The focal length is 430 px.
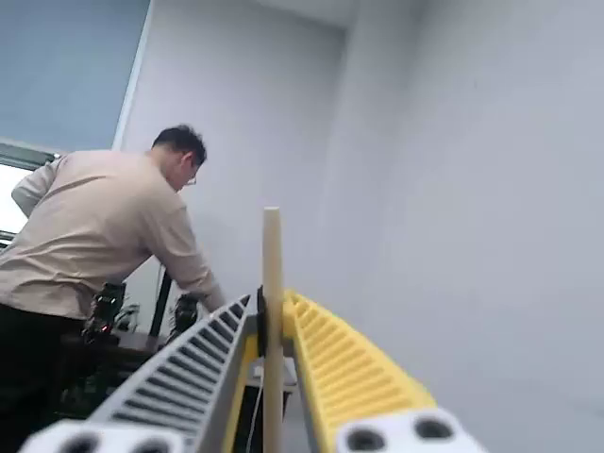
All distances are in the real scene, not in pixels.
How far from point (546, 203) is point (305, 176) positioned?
112.1 centimetres

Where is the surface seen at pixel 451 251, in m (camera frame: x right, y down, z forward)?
(0.431, 0.082, 1.160)

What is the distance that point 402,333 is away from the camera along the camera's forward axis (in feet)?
4.267

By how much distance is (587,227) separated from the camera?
2.551 ft

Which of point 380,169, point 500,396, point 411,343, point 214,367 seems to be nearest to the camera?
point 214,367

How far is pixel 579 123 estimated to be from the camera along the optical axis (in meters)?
0.851

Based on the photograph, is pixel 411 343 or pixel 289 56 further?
pixel 289 56

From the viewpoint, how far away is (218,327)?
107 mm

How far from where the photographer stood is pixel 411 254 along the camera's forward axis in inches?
53.45

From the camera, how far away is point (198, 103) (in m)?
1.929

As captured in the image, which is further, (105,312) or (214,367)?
(105,312)

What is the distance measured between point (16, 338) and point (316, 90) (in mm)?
1554

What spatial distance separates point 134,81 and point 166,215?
1.140 m

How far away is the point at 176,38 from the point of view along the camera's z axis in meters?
1.976

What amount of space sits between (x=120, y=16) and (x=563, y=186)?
1.969 metres

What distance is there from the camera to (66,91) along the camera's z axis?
75.90 inches

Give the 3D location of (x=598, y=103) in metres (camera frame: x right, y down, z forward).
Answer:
(0.585, -0.224, 0.817)
